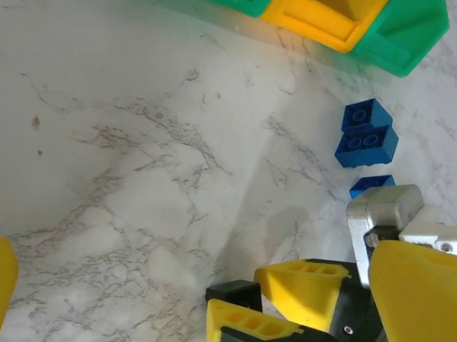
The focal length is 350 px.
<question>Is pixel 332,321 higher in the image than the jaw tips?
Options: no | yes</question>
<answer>no</answer>
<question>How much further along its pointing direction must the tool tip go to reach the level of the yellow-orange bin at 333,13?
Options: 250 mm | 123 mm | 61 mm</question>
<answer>250 mm</answer>
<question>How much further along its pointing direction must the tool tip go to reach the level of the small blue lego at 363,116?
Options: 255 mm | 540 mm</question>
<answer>255 mm</answer>
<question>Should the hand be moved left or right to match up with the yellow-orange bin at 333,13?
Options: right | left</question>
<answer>right</answer>
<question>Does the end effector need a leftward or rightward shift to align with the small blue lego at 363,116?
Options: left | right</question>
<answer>right</answer>
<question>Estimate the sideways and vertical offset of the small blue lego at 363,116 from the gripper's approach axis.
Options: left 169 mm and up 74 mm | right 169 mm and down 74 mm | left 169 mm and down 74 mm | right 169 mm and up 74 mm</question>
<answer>right 169 mm and down 74 mm</answer>
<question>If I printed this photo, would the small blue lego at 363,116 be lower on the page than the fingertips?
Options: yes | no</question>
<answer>no</answer>
